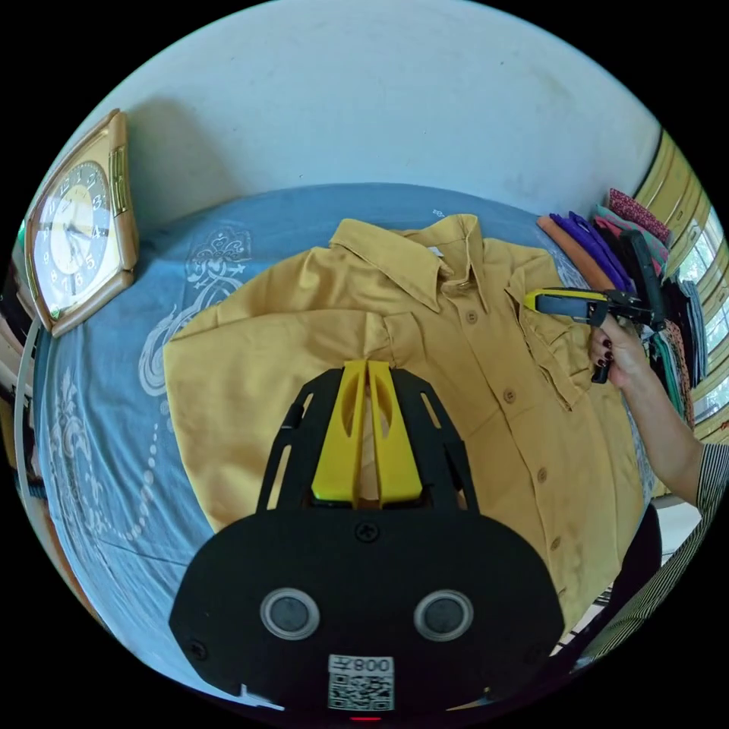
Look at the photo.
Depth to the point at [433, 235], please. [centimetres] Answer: Approximately 34.8 centimetres.
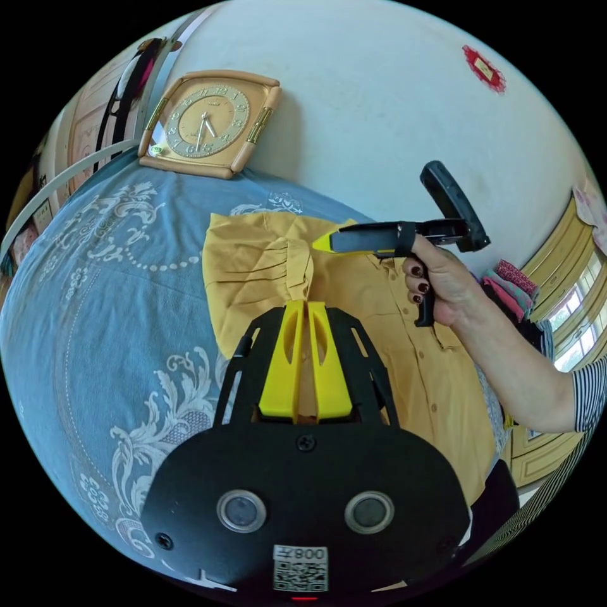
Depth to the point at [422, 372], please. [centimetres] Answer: Approximately 33.1 centimetres.
